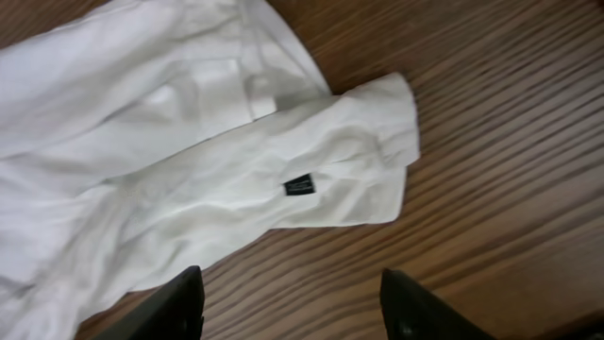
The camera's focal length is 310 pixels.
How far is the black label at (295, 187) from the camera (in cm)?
17.7
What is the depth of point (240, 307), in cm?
22.6
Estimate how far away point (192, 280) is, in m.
0.083
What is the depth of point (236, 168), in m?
0.161
